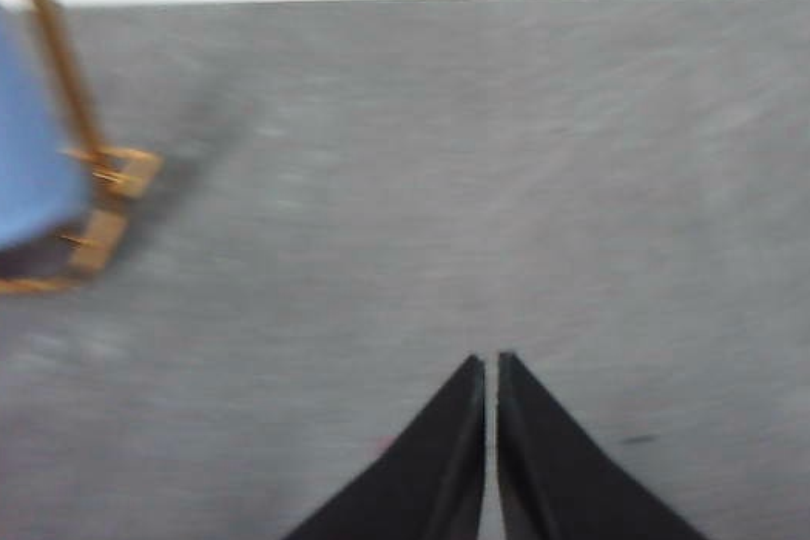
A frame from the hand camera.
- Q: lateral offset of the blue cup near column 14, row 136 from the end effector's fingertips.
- 19.3 cm left, approximately.
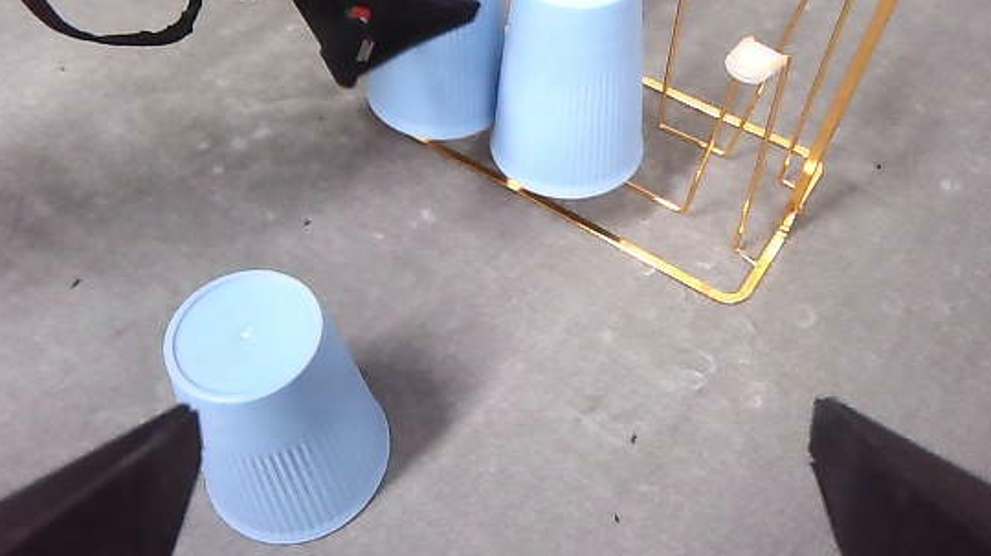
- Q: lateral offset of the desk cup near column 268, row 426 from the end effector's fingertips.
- 8.4 cm left, approximately.
